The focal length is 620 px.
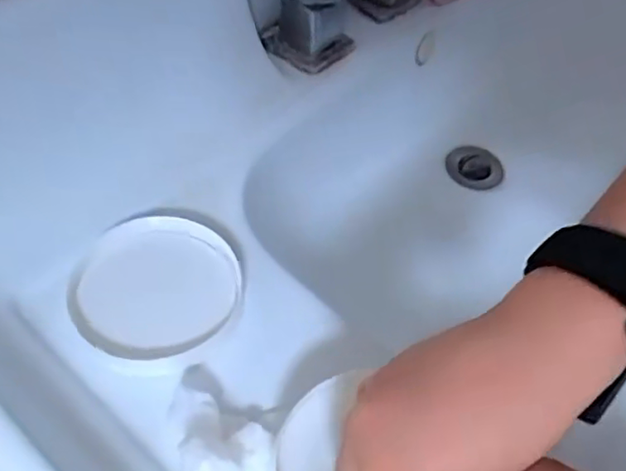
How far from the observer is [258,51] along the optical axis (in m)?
0.512

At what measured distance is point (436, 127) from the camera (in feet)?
2.144

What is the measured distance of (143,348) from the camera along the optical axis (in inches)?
14.17

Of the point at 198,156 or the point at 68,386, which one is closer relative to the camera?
the point at 68,386

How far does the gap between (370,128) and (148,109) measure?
0.738 ft

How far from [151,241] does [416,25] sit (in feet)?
1.186

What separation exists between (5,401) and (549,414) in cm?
25.6

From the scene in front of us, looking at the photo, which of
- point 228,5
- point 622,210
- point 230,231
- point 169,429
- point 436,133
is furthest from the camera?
point 436,133

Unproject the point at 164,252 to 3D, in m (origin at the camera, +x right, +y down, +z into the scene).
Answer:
(-0.096, 0.011, 0.399)

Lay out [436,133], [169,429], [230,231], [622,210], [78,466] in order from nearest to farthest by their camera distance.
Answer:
1. [622,210]
2. [78,466]
3. [169,429]
4. [230,231]
5. [436,133]

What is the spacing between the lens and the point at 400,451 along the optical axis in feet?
0.800

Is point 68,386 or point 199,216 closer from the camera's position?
point 68,386

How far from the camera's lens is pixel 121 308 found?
1.236 feet

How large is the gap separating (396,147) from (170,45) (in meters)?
0.253

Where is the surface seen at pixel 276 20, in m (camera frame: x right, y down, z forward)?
(-0.032, -0.189, 0.542)

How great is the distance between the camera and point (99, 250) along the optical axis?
0.393 metres

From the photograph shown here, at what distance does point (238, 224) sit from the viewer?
43.7 centimetres

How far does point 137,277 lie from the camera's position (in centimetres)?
38.9

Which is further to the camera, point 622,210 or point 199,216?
point 199,216

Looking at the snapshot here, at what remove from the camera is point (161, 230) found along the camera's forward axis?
0.405 meters

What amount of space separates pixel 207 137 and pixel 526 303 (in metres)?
0.305

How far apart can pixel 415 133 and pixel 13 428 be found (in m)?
0.467

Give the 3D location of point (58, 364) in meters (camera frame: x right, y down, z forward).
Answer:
(-0.146, 0.074, 0.354)
